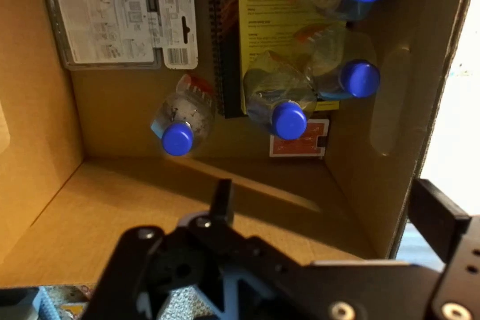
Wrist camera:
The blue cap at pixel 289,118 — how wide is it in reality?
31 millimetres
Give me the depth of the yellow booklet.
418 millimetres
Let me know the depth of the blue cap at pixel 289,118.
286 millimetres
